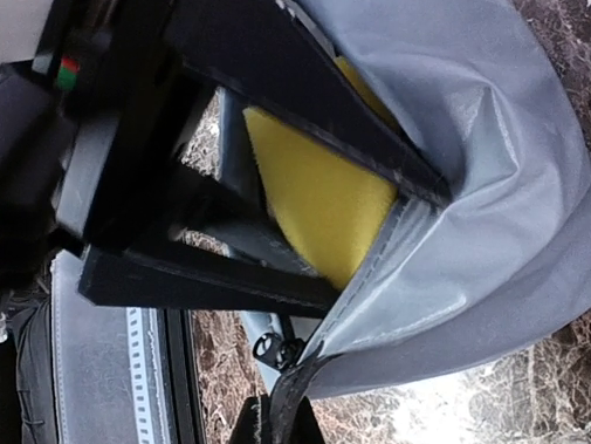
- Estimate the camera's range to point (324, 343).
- approximately 0.086 metres
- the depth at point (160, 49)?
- approximately 0.069 metres
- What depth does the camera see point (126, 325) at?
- approximately 0.383 metres
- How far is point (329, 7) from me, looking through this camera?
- approximately 0.094 metres
